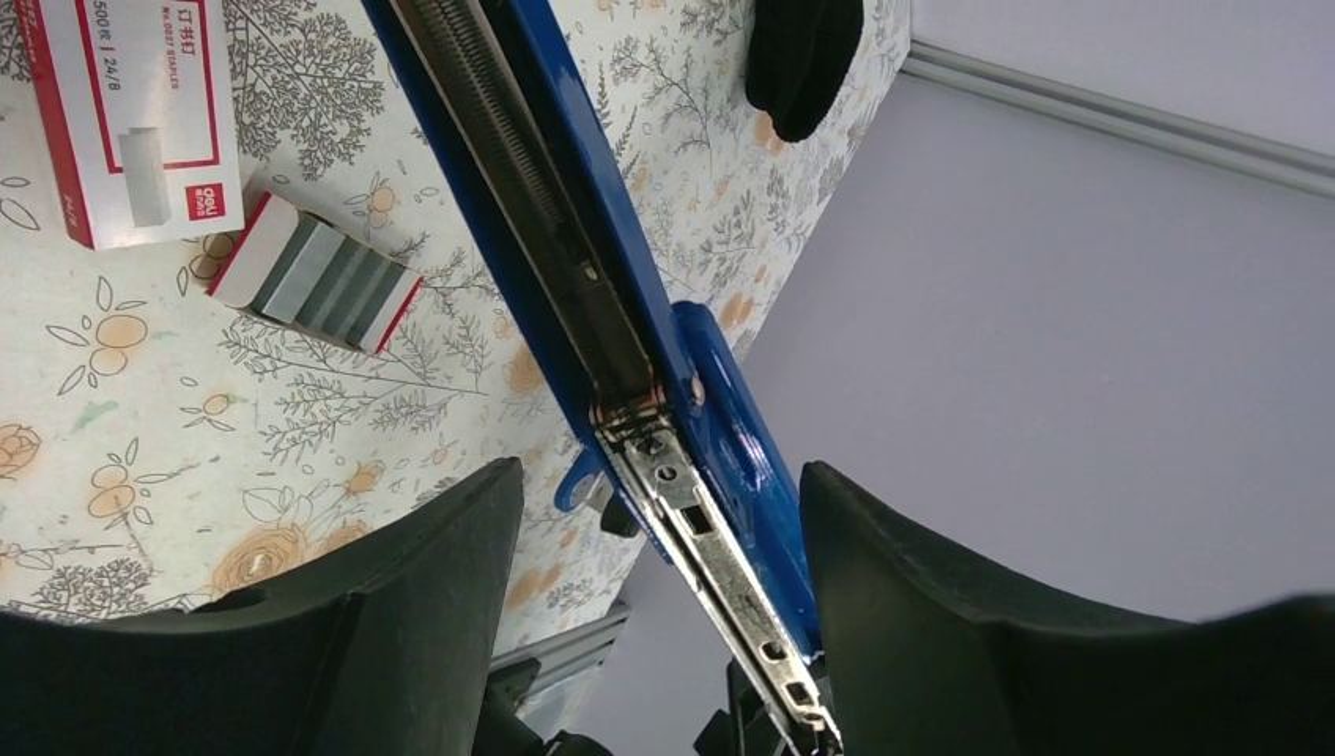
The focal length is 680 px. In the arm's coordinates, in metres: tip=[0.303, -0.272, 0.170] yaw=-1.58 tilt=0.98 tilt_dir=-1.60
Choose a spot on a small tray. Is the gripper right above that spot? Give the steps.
Small tray: pixel (260, 254)
Going straight down, the gripper lands at: (660, 470)
Offset right in the picture ≈ 0.000 m
Offset up in the picture ≈ -0.012 m (as if seen from straight overhead; perspective puts the point's pixel above the landing spot)
Picture right, in the arm's axes = (cos(yaw), sin(yaw)) = (cos(-1.58), sin(-1.58)) = (-0.009, -1.000)
Picture up, in the arm's axes = (-sin(yaw), cos(yaw)) = (1.000, -0.009)
Move = offset right · picture right + offset up · picture up = 0.000 · (-0.009, -1.000) + (-0.012) · (1.000, -0.009) = (-0.012, 0.000) m
New position = tip + move = (0.303, -0.272) + (-0.012, 0.000) = (0.291, -0.272) m
Length of the move = √((-0.012)² + 0.000²) = 0.012 m
Lined up (within 0.02 m)? 0.012 < 0.02, so yes
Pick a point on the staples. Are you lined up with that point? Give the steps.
Staples: pixel (336, 290)
Going straight down, the gripper lands at: (660, 470)
Offset right in the picture ≈ 0.017 m (as if seen from straight overhead; perspective puts the point's pixel left of the landing spot)
Offset up in the picture ≈ -0.041 m (as if seen from straight overhead; perspective puts the point's pixel above the landing spot)
Picture right, in the arm's axes = (cos(yaw), sin(yaw)) = (cos(-1.58), sin(-1.58)) = (-0.009, -1.000)
Picture up, in the arm's axes = (-sin(yaw), cos(yaw)) = (1.000, -0.009)
Move = offset right · picture right + offset up · picture up = 0.017 · (-0.009, -1.000) + (-0.041) · (1.000, -0.009) = (-0.041, -0.017) m
New position = tip + move = (0.303, -0.272) + (-0.041, -0.017) = (0.262, -0.289) m
Length of the move = √((-0.041)² + (-0.017)²) = 0.044 m
Lined up (within 0.02 m)? 0.044 ≥ 0.02, so no
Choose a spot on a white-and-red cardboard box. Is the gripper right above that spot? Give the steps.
White-and-red cardboard box: pixel (134, 118)
Going straight down, the gripper lands at: (660, 470)
Offset right in the picture ≈ -0.009 m
Offset up in the picture ≈ 0.040 m
Picture right, in the arm's axes = (cos(yaw), sin(yaw)) = (cos(-1.58), sin(-1.58)) = (-0.009, -1.000)
Picture up, in the arm's axes = (-sin(yaw), cos(yaw)) = (1.000, -0.009)
Move = offset right · picture right + offset up · picture up = -0.009 · (-0.009, -1.000) + 0.040 · (1.000, -0.009) = (0.040, 0.009) m
New position = tip + move = (0.303, -0.272) + (0.040, 0.009) = (0.343, -0.263) m
Length of the move = √(0.040² + 0.009²) = 0.041 m
Lined up (within 0.02 m)? 0.041 ≥ 0.02, so no
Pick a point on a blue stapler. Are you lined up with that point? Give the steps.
Blue stapler: pixel (630, 348)
Going straight down, the gripper lands at: (660, 470)
Offset right in the picture ≈ 0.002 m
Offset up in the picture ≈ 0.034 m
Picture right, in the arm's axes = (cos(yaw), sin(yaw)) = (cos(-1.58), sin(-1.58)) = (-0.009, -1.000)
Picture up, in the arm's axes = (-sin(yaw), cos(yaw)) = (1.000, -0.009)
Move = offset right · picture right + offset up · picture up = 0.002 · (-0.009, -1.000) + 0.034 · (1.000, -0.009) = (0.034, -0.002) m
New position = tip + move = (0.303, -0.272) + (0.034, -0.002) = (0.337, -0.274) m
Length of the move = √(0.034² + (-0.002)²) = 0.034 m
Lined up (within 0.02 m)? 0.034 ≥ 0.02, so no
